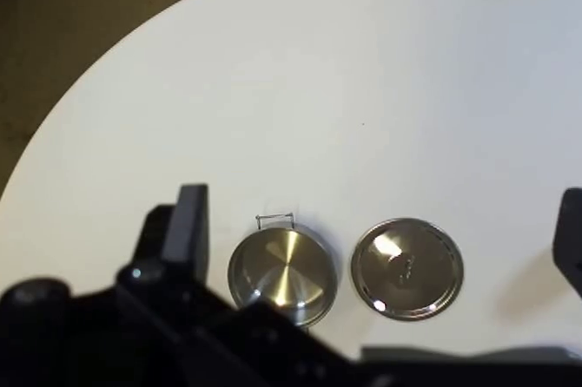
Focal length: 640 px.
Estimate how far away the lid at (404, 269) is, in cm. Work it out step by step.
Real size ≈ 10.0 cm
Edge pixels: (351, 269), (462, 269)
Size in the image = 462 − 351 = 111 px
Depth = focal length × real size ÷ size in the image = 640 × 10.0 ÷ 111 = 57.7 cm
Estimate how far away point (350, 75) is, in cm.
57.1
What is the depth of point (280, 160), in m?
0.600
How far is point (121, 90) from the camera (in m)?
0.624
